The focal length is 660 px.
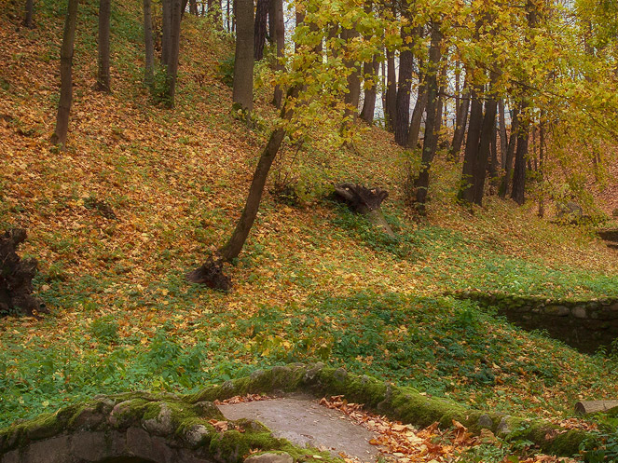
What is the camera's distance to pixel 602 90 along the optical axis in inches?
416

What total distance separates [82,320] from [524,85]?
25.9 feet

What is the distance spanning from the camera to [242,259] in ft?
39.9

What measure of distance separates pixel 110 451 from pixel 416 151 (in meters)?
13.7

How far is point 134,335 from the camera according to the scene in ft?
30.2

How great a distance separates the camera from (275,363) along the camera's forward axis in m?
8.57

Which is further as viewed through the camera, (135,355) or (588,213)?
(588,213)

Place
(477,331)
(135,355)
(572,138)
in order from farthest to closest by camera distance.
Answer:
(572,138) → (477,331) → (135,355)

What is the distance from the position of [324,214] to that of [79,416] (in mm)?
9901

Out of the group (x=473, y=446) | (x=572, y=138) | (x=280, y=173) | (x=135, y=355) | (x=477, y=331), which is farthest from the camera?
(x=280, y=173)

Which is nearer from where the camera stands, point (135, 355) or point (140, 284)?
point (135, 355)

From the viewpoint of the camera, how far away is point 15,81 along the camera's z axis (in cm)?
1558

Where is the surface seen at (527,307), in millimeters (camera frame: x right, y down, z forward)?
(3945, 1375, 11519)

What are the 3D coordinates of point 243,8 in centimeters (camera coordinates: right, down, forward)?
(-149, -534, 1686)

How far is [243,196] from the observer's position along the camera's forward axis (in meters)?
14.8

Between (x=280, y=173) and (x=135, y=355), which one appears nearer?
(x=135, y=355)

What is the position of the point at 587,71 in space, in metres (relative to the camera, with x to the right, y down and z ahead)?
(4.83, -2.77, 11.18)

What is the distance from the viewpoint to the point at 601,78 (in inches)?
442

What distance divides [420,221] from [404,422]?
1105cm

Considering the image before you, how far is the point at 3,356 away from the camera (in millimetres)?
8377

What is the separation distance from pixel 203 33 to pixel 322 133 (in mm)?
13737

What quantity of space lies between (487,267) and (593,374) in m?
5.30

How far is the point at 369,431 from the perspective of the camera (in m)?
6.35
